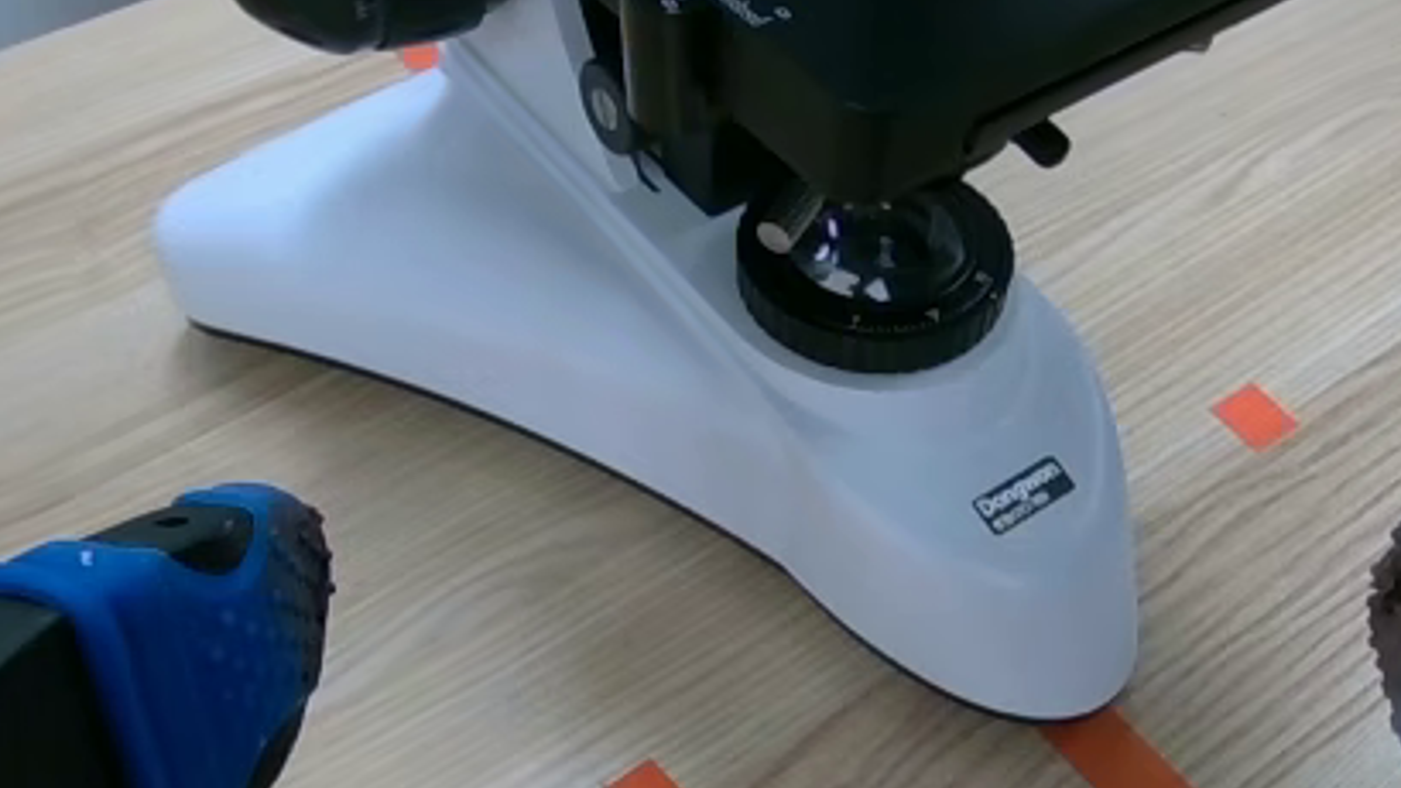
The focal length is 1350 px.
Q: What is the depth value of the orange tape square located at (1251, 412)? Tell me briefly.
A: Looks like 39.5 centimeters.
